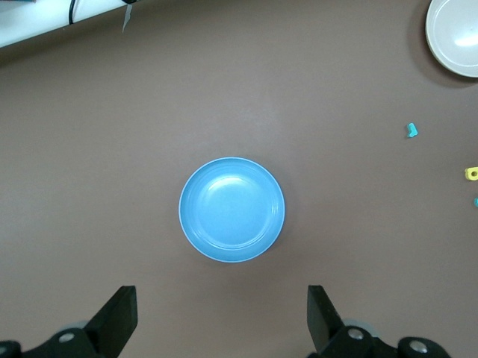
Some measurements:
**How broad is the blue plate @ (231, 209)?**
19.8cm

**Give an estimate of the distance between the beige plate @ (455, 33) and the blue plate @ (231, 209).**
54.2cm

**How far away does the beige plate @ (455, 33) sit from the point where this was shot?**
54.6cm

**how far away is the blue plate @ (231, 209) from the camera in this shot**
55.7cm

